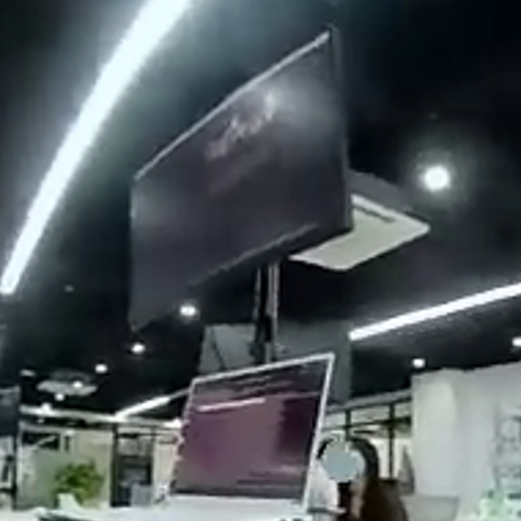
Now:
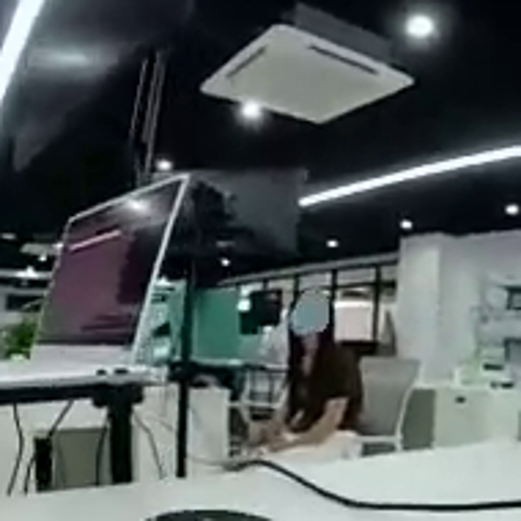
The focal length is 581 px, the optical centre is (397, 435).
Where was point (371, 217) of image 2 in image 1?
[389, 359]
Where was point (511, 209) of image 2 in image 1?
[518, 342]
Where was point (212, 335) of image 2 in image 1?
hidden
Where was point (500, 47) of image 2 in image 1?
[506, 189]
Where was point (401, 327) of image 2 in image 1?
[418, 463]
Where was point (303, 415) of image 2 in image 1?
out of view
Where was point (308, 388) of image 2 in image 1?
out of view
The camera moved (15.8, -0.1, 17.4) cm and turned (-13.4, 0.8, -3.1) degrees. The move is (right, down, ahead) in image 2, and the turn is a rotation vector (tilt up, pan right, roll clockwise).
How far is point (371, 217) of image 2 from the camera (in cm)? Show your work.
Same point in image 1: (389, 359)
Lens distortion: too large to triangulate
Depth by eye ≈ 561.0 cm
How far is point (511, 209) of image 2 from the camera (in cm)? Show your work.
Same point in image 1: (518, 342)
Lens distortion: too large to triangulate
Depth by eye ≈ 536.7 cm
